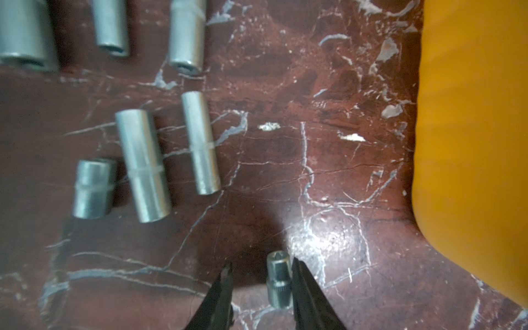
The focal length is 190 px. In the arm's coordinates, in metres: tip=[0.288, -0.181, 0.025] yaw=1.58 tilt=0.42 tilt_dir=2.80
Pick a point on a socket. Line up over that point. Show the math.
Socket: pixel (278, 281)
Spot straight below the gripper: (263, 268)
Offset right in the picture ~ 0.007 m
Offset up in the picture ~ -0.003 m
Picture right, in the arm's axes = (cos(yaw), sin(yaw)) = (cos(1.58), sin(1.58)) = (-0.009, 1.000)
Picture up, in the arm's axes = (-sin(yaw), cos(yaw)) = (-1.000, -0.009)
Move = offset right * picture right + offset up * picture up = 0.007 * (-0.009, 1.000) + (-0.003) * (-1.000, -0.009) = (0.003, 0.007) m
Target = tip + move = (0.288, -0.181) + (0.003, 0.007) = (0.291, -0.174) m
Length of the move = sqrt(0.003**2 + 0.007**2) = 0.008 m
Lined up already (within 0.02 m)? 0.008 < 0.02, so yes
